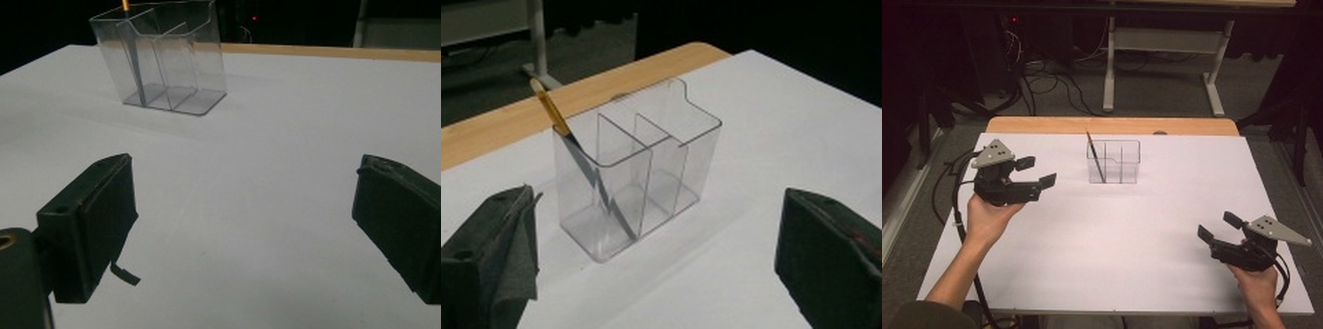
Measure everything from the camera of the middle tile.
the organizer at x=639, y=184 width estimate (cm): 14.6
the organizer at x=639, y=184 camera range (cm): 29.1
